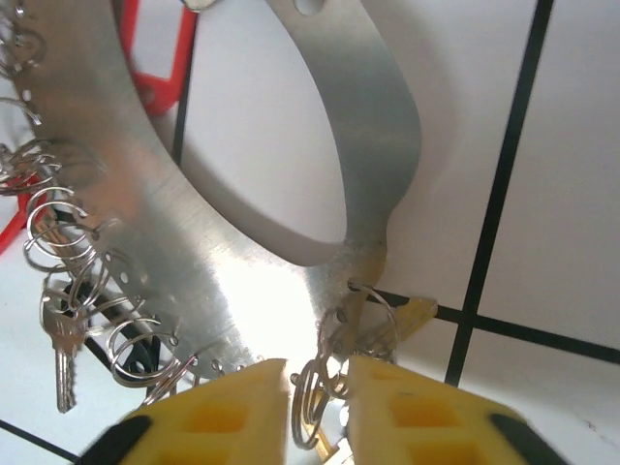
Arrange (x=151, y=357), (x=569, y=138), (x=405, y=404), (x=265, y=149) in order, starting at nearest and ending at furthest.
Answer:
(x=405, y=404) → (x=569, y=138) → (x=265, y=149) → (x=151, y=357)

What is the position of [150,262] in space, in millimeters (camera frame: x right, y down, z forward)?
(-57, 9, 135)

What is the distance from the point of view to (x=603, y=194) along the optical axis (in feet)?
0.305

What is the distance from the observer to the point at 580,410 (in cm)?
9.9

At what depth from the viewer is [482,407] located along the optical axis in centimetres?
6.5

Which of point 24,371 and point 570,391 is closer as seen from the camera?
point 570,391

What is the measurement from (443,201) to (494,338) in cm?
4.0

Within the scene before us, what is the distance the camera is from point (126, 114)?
0.133 metres

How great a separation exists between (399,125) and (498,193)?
0.032 metres

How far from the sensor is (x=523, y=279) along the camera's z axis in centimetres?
10.0

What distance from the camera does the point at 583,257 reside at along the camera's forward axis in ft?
0.314

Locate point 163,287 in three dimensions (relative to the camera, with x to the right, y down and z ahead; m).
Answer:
(-0.052, 0.018, 0.135)

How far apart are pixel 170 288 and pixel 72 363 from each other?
60 mm

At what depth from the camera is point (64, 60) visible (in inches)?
5.44

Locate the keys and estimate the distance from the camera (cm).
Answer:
[412, 315], 10.9 cm

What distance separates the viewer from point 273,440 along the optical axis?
0.200 feet

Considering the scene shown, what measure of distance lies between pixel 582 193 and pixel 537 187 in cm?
1.0

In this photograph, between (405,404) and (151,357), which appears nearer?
(405,404)
